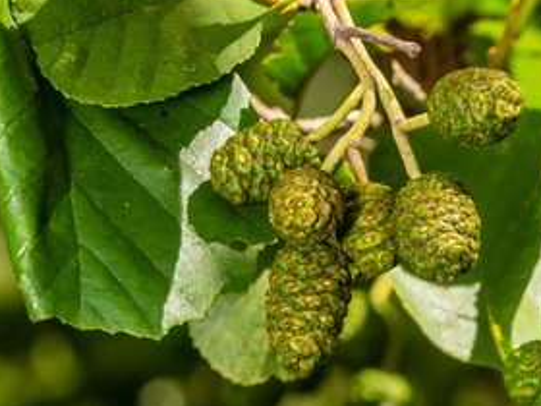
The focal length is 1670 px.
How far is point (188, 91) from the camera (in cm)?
25.5
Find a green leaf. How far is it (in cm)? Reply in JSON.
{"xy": [99, 174], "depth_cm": 25.0}
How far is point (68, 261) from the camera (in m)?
0.24
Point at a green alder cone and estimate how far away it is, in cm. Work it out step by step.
Location: (306, 304)
Edges: (296, 374), (315, 240)
Size in the image = sqrt((315 - 296)**2 + (374 - 240)**2) = 135 px
Physical size ~ 2.0 cm
Distance = focal length * physical size / size in the image = 1670 * 2.0 / 135 = 24.7 cm
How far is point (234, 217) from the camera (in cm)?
25.4
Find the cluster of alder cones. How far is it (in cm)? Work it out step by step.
Location: (358, 215)
Edges: (269, 285), (520, 95)
Size in the image = sqrt((520 - 269)**2 + (285 - 95)**2) = 315 px
Physical size ~ 4.6 cm
Distance = focal length * physical size / size in the image = 1670 * 4.6 / 315 = 24.4 cm
